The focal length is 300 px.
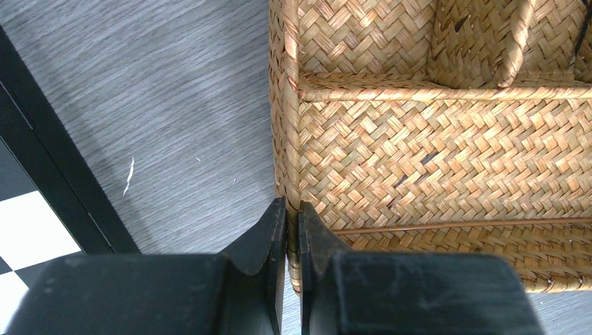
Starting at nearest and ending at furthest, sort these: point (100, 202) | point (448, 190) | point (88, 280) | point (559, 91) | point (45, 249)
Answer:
1. point (88, 280)
2. point (559, 91)
3. point (45, 249)
4. point (100, 202)
5. point (448, 190)

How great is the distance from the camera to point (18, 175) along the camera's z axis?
0.431ft

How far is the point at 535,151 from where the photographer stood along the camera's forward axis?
0.631 feet

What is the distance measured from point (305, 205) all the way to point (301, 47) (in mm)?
81

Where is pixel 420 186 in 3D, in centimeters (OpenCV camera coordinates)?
(8.1, 1.2, 19.5)

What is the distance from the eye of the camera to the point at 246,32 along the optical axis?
15.1 cm

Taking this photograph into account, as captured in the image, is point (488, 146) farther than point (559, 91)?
Yes

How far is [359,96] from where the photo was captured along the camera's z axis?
106 millimetres

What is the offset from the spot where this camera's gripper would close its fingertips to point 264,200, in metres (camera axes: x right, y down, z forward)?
(-0.017, 0.002, 0.040)

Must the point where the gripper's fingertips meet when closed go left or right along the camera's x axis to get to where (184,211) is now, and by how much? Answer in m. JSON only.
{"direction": "left", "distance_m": 0.066}

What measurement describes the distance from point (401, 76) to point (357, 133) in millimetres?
39

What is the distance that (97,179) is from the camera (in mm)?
174

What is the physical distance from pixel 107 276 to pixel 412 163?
0.595ft

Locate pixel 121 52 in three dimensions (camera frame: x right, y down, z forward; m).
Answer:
(-0.087, -0.058, 0.149)

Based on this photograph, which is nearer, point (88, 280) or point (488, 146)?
point (88, 280)

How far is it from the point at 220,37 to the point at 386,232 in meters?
0.154

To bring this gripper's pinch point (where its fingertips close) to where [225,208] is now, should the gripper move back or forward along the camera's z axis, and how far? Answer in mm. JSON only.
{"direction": "forward", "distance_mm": 40}

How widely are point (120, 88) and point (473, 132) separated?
0.203m

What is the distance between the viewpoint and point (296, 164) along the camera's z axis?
0.116 metres

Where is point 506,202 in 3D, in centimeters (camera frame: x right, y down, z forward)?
(14.5, 2.4, 20.5)

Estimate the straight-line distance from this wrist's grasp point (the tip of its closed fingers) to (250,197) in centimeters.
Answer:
4.6

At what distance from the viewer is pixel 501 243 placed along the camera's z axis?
0.189m

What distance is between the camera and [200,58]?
0.153m

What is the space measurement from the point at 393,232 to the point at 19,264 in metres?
0.209

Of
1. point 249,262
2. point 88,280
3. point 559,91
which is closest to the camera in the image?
point 88,280

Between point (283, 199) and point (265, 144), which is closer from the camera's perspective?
point (283, 199)

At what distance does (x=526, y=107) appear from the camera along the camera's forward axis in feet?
0.591
